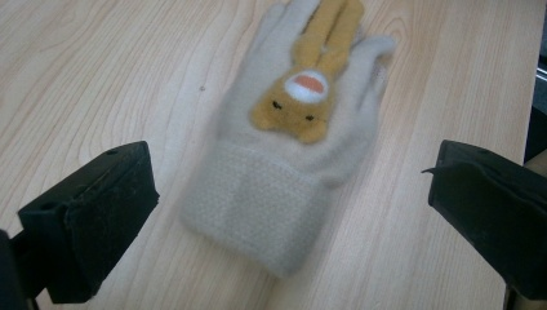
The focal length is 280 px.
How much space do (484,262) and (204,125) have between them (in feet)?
0.670

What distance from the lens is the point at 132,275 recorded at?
0.535 ft

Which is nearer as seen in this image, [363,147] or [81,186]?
[81,186]

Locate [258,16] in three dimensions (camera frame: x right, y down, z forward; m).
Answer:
(-0.012, -0.113, 0.226)

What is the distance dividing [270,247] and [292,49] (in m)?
0.117

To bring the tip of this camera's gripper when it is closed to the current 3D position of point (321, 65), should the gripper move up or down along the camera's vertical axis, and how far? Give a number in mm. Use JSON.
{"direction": "up", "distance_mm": 54}

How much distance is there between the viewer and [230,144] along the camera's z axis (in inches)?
5.90

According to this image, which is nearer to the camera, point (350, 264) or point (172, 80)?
point (350, 264)

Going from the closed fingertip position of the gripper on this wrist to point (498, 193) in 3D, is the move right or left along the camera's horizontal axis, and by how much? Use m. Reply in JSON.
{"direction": "right", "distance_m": 0.042}

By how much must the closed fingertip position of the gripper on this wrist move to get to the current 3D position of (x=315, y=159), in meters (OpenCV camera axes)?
(0.012, 0.000, 0.036)

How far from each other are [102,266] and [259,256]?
0.280 feet

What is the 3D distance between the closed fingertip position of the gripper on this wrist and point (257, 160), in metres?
0.038

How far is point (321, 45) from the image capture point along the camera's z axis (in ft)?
0.576

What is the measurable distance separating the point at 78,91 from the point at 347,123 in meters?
0.186

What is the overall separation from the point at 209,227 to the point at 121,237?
2.81 inches

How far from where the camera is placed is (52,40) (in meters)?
0.207

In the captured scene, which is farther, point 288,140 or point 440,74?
point 440,74

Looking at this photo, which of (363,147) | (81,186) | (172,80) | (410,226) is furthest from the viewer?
(172,80)

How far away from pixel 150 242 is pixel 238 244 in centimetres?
6.5

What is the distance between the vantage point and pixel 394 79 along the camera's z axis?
8.40 inches

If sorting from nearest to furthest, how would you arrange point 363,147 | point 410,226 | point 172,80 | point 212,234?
point 212,234, point 363,147, point 410,226, point 172,80

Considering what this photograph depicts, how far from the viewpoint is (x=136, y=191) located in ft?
0.251

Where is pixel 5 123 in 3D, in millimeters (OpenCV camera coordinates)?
(-179, -21, 186)

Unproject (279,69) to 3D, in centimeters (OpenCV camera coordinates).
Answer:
(0.3, -5.1, 16.7)

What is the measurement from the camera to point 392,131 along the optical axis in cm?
20.1

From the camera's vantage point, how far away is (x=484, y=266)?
17.7cm

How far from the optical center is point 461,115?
0.207 m
